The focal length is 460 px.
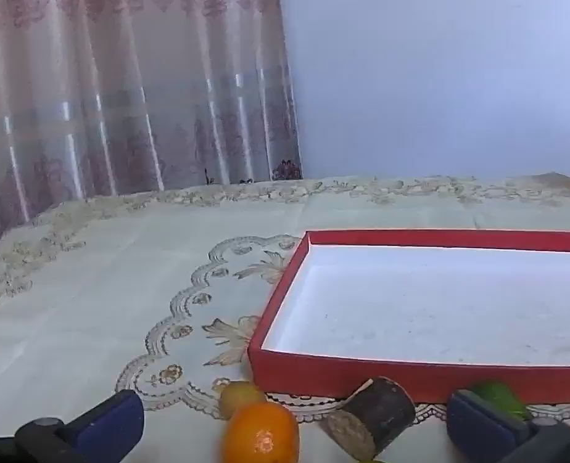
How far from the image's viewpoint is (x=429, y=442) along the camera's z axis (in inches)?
8.66

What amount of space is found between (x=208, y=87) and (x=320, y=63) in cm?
33.4

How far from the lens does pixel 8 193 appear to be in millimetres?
819

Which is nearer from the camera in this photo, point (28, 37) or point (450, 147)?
point (28, 37)

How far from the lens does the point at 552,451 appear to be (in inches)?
2.69

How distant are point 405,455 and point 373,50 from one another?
45.73 inches

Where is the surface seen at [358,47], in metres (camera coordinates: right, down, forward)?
(0.200, -0.516, 1.204)

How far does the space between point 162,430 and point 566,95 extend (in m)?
1.129

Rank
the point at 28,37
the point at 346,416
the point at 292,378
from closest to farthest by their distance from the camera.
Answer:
the point at 346,416, the point at 292,378, the point at 28,37

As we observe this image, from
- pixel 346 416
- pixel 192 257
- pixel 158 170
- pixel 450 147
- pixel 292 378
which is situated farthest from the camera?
pixel 450 147

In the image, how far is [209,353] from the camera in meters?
0.319

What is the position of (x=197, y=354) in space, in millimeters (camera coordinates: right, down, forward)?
(-63, 88, 319)

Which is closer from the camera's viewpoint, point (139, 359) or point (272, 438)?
point (272, 438)

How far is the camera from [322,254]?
1.384 feet

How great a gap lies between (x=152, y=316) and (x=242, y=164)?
99.7 centimetres

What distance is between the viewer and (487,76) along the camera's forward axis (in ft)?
3.411

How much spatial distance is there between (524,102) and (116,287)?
103.3 cm

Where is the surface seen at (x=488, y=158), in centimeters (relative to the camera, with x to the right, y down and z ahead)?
(53.0, -20.1, 111.6)

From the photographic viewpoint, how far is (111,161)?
1025 mm

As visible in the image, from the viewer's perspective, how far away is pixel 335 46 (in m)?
1.240

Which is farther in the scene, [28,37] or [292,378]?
[28,37]

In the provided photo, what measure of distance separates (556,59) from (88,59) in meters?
1.089

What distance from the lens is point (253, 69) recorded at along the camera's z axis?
4.294 feet
